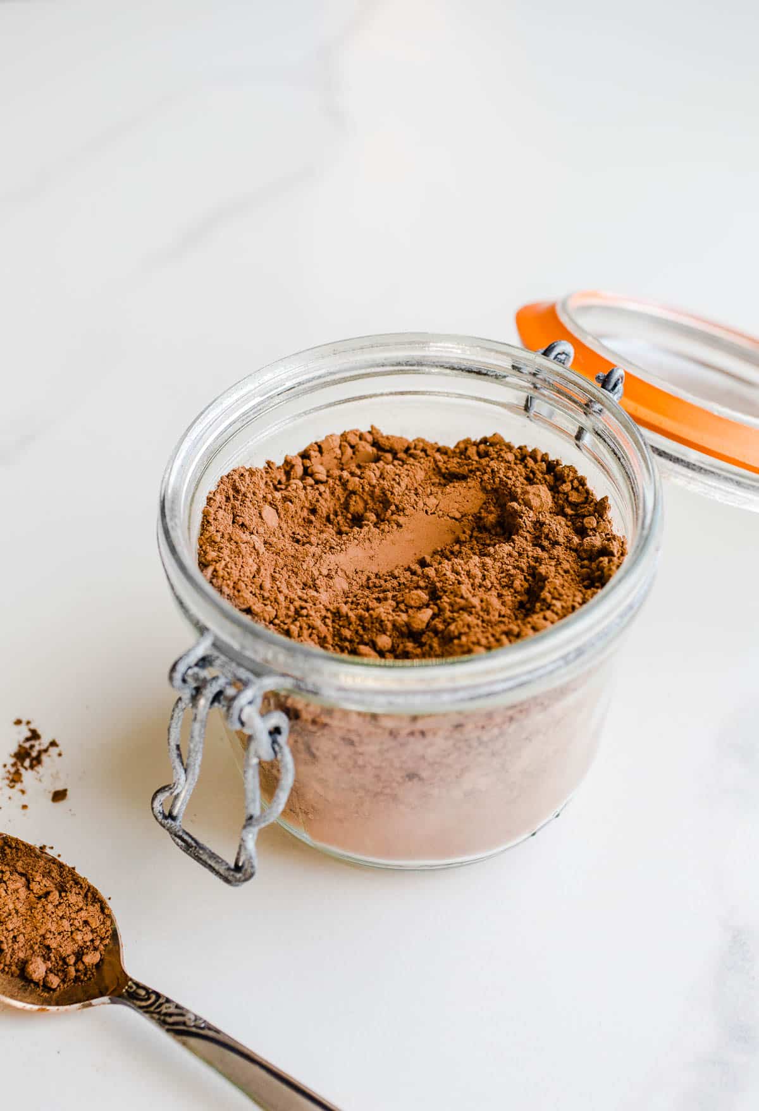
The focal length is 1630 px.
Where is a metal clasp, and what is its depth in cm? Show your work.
Pixel: (262, 744)
Opposite edges: (209, 633), (227, 882)
Size in the image = sqrt((227 - 209)^2 + (882 - 633)^2) = 250 px
Real size: about 4.7 cm
Distance from the camera = focal length * real size / size in the image = 1630 * 4.7 / 250 = 30.6 cm
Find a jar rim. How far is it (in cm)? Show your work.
Pixel: (438, 670)
Opposite edges: (158, 536), (656, 532)
Size in the image = sqrt((656 - 158)^2 + (536 - 532)^2) = 498 px
Real size: about 9.7 cm
Distance from the camera = focal length * real size / size in the image = 1630 * 9.7 / 498 = 31.7 cm
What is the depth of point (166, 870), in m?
0.360
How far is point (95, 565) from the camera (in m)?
0.428
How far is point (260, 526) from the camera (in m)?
0.358
